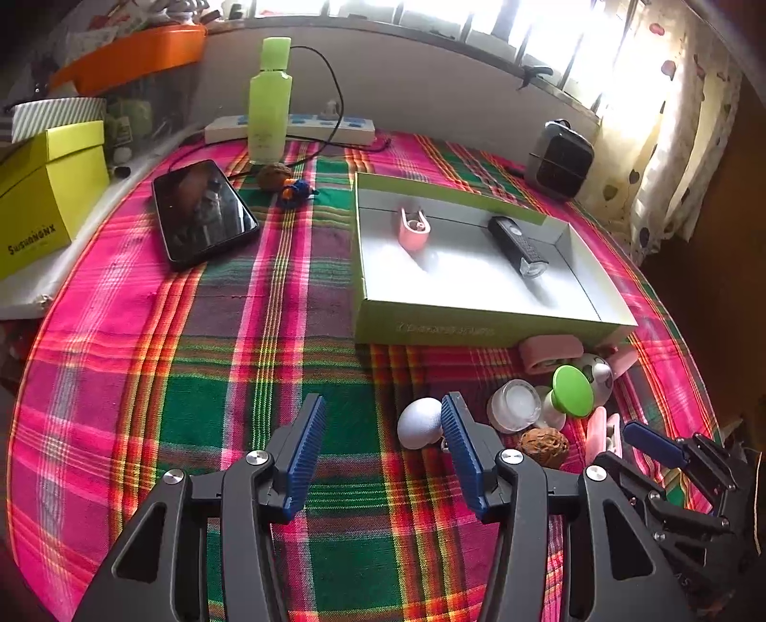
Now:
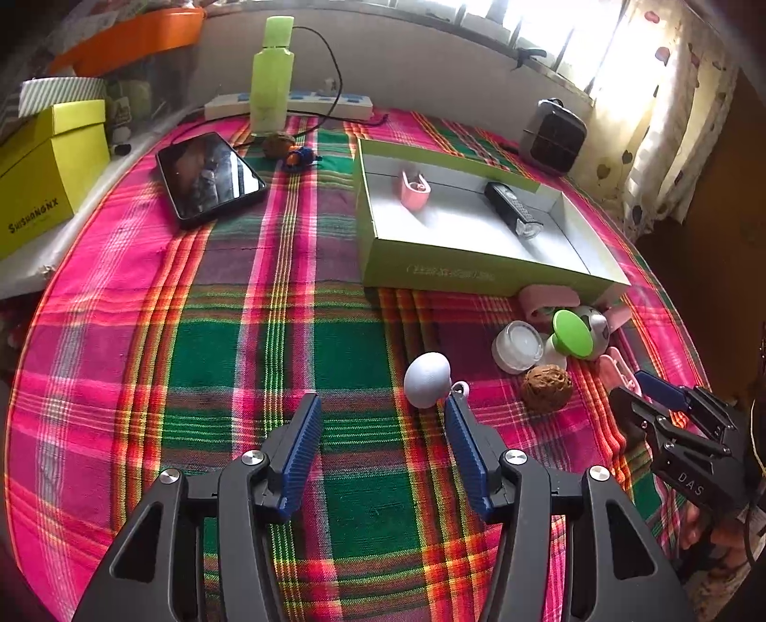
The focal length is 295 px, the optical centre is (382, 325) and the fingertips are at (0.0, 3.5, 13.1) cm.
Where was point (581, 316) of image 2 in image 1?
[584, 367]
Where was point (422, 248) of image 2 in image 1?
[414, 307]
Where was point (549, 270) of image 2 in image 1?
[551, 321]
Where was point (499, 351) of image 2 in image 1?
[493, 412]
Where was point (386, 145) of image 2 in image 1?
[385, 177]
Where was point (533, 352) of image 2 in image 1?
[528, 414]
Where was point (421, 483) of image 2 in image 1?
[405, 546]
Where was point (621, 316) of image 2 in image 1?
[626, 360]
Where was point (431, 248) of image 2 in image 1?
[423, 306]
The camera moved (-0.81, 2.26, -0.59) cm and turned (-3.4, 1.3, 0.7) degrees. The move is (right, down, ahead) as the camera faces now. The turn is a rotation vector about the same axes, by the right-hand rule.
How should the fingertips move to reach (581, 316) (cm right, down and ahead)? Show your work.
In image 1: (584, 367)
Lens distortion: too large to triangulate
Depth by eye ≈ 17.6 cm
Right of the camera ≈ 14.2 cm
Down from the camera ≈ -0.7 cm
Offset = (right, down, depth) - fingertips = (14.2, -0.7, 17.6) - (0.0, 3.5, 13.1) = (14.2, -4.2, 4.5) cm
Between the fingers? no
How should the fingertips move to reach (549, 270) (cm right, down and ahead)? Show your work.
In image 1: (551, 321)
Lens distortion: too large to triangulate
Depth by eye ≈ 16.9 cm
Right of the camera ≈ 10.9 cm
Down from the camera ≈ -3.6 cm
Offset = (right, down, depth) - fingertips = (10.9, -3.6, 16.9) - (0.0, 3.5, 13.1) = (10.9, -7.1, 3.8) cm
Between the fingers? no
